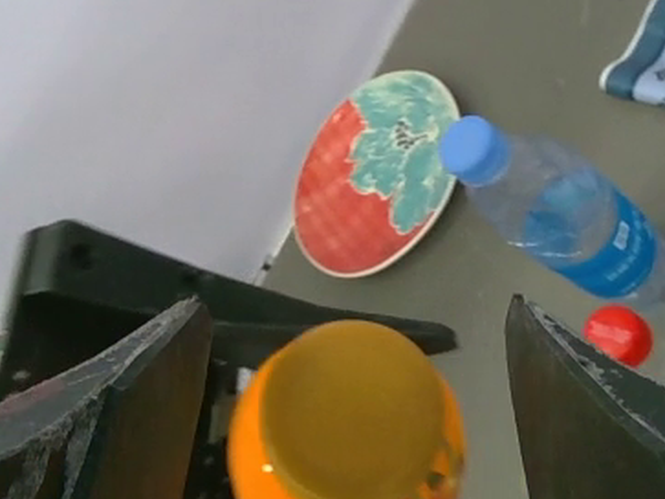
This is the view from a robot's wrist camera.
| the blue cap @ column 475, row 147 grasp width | 3.6 centimeters |
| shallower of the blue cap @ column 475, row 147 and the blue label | the blue cap |
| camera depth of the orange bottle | 14.7 centimeters |
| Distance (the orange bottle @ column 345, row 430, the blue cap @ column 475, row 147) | 23.4 centimeters |
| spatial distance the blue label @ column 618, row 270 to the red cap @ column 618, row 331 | 10.9 centimeters |
